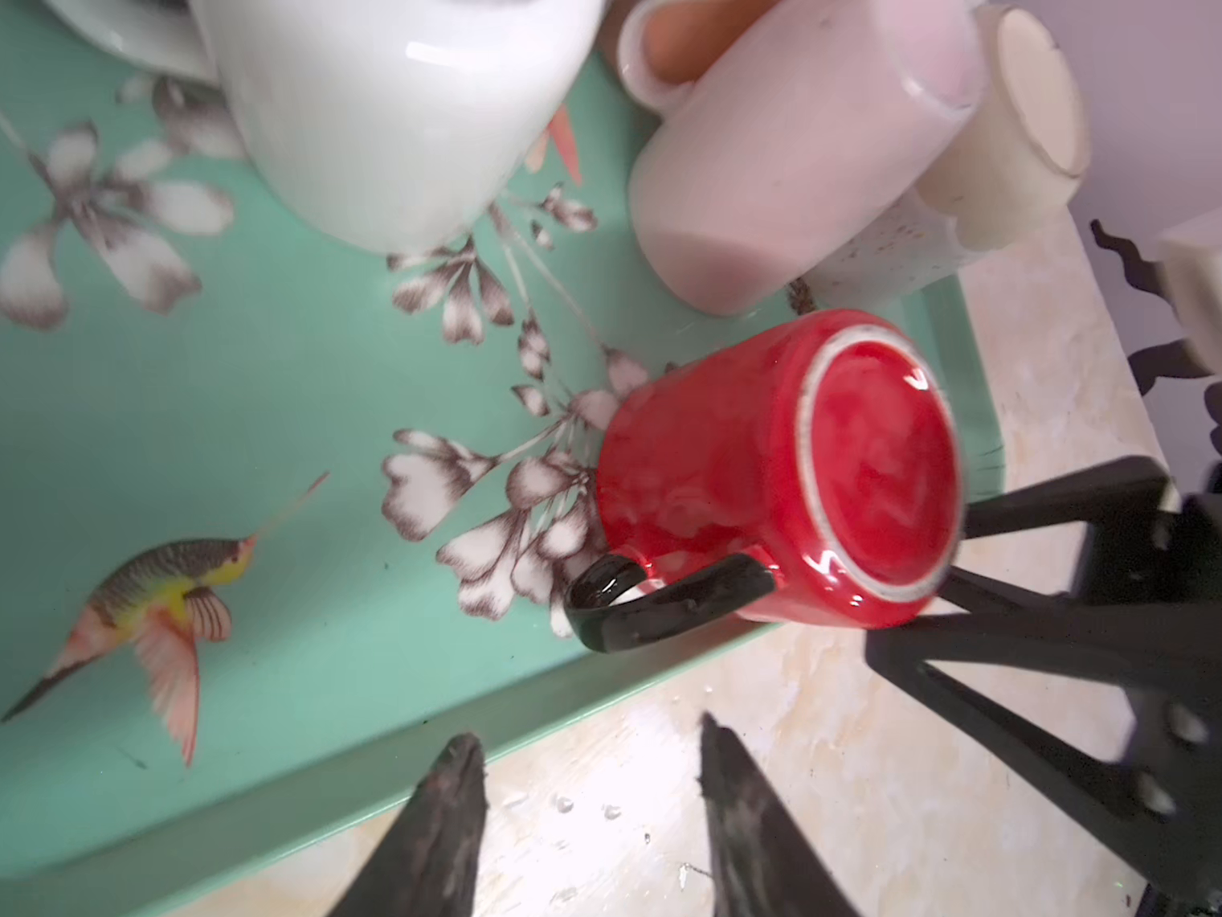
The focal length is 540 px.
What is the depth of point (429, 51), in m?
0.104
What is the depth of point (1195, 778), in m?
0.121
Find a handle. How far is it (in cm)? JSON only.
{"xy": [736, 580], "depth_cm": 13.5}
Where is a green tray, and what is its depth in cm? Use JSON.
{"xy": [136, 419], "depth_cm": 14.3}
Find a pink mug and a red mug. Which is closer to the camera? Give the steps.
Pink mug: at (790, 145), depth: about 17.4 cm
Red mug: at (779, 476), depth: about 13.4 cm
Comparison: 13.4 < 17.4
Answer: red mug
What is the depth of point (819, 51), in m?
0.159
